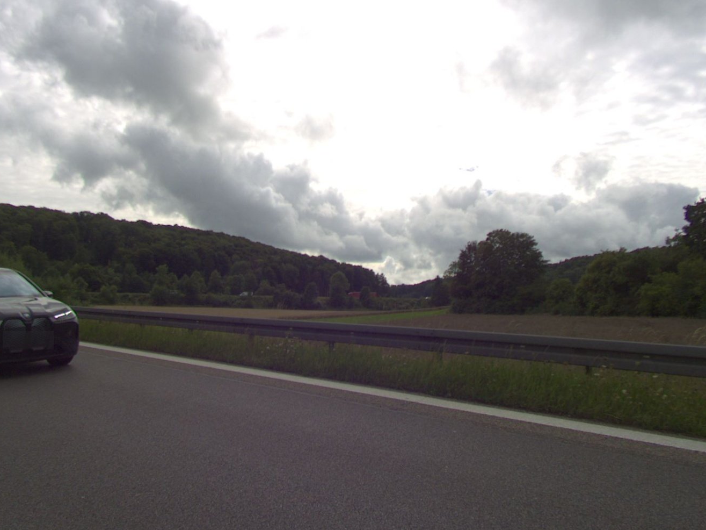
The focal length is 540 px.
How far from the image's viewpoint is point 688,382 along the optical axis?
5.84 metres

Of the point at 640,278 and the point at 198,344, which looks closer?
the point at 198,344

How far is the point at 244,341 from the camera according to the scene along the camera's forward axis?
9937mm

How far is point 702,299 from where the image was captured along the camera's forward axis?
184 ft

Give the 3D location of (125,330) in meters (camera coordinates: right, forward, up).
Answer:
(-5.06, 11.56, -1.41)

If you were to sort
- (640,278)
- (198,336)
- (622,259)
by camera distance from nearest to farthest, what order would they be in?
(198,336)
(640,278)
(622,259)

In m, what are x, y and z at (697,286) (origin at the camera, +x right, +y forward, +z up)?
(35.14, 57.17, -2.17)

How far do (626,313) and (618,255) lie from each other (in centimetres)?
1772

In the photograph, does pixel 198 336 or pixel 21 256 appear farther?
pixel 21 256

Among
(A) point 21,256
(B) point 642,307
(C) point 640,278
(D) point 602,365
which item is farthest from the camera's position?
(C) point 640,278

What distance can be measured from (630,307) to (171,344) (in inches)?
2611

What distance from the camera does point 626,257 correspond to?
79347 millimetres

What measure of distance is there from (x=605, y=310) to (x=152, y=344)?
68.3 m

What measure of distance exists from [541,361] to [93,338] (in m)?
10.3

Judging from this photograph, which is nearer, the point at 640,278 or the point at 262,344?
the point at 262,344

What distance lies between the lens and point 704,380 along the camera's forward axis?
5.63 metres

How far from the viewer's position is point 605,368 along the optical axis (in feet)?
20.9

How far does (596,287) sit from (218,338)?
256 feet

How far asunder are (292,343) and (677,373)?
5686 mm

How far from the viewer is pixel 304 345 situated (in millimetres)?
9187

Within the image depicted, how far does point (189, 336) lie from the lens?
35.6 feet

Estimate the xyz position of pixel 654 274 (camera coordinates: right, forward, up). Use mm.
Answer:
(36341, 67304, -1151)

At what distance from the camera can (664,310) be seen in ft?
198
